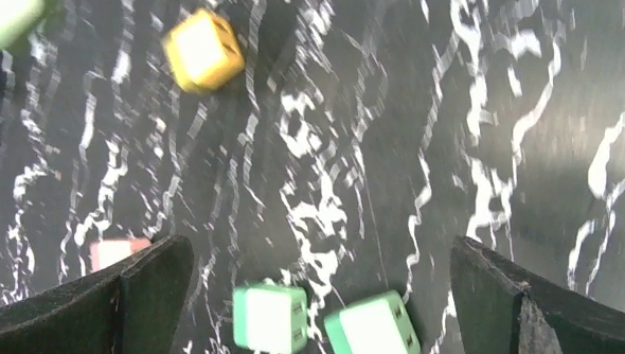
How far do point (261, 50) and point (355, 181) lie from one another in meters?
0.118

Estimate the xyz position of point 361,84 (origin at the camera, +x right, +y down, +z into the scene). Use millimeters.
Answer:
(32, -59, 292)

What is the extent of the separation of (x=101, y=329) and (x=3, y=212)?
1.642 feet

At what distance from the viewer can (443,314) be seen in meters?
0.268

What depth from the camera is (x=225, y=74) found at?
33.4cm

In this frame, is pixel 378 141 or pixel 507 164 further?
pixel 378 141

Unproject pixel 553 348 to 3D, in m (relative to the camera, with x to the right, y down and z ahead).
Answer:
(0.041, 0.029, 0.073)

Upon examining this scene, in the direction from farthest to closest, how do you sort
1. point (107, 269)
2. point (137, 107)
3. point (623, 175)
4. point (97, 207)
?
point (97, 207) > point (137, 107) > point (623, 175) > point (107, 269)

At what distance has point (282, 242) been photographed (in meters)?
0.326

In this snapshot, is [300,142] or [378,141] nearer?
[378,141]

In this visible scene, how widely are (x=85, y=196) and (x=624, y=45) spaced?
1.420ft

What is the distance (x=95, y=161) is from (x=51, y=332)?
0.380 meters

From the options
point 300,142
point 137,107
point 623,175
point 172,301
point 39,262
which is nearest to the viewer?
point 172,301

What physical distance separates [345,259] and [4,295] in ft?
1.381

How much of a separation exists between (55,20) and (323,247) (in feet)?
1.140

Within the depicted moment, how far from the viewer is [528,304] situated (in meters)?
0.084

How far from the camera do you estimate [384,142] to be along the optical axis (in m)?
0.286

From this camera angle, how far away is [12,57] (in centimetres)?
49.0

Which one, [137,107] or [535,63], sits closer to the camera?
[535,63]

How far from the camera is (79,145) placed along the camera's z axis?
43.8 centimetres

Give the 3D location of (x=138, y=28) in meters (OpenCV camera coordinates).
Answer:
(-0.144, -0.124, 0.395)

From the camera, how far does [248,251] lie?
0.341 metres

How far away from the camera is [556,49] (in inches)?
9.26
